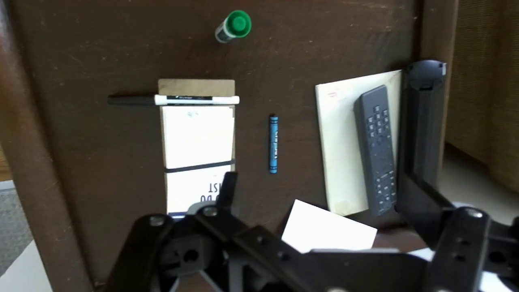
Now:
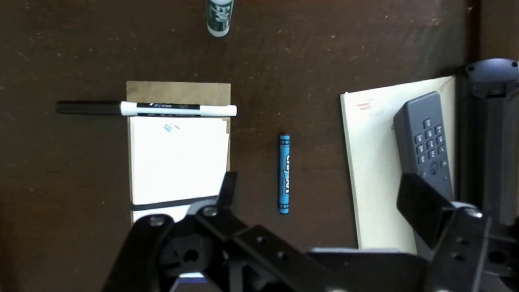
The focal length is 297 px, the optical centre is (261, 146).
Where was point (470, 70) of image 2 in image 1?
[410, 68]
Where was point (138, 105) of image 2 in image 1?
[167, 97]
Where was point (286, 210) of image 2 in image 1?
[275, 170]
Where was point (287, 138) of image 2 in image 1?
[275, 118]
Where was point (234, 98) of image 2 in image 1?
[237, 90]
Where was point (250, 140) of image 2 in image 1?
[248, 120]
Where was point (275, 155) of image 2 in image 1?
[267, 131]
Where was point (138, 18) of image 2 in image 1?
[163, 29]
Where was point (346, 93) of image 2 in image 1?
[319, 84]
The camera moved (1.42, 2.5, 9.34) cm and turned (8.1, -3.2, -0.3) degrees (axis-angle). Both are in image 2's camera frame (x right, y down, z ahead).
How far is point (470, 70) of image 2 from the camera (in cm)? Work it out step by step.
Match in image 1: (410, 68)
Lens distortion: small
Corrected for the turn = (410, 68) rotated by (-8.1, 3.2, 0.3) degrees = (427, 111)
Parallax in x = 427 - 470 = -43 px
Pixels from centre = 427 - 261 = 166 px
Depth = (focal length · move right - pixels from centre · move ahead) / parallax = (297 · 1.42 - 166 · 9.34) / (-43) = (421.74 - 1550.44) / (-43) = -1128.7 / (-43) = 26.2 cm
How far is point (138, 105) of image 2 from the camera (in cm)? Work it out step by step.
Match in image 1: (167, 97)
Lens distortion: small
Corrected for the turn = (167, 97) rotated by (-8.1, 3.2, 0.3) degrees = (186, 139)
Parallax in x = 186 - 138 = 48 px
Pixels from centre = 186 - 261 = -75 px
Depth = (focal length · move right - pixels from centre · move ahead) / parallax = (297 · 1.42 - (-75) · 9.34) / 48 = (421.74 - (-700.5)) / 48 = 1122.24 / 48 = 23.4 cm
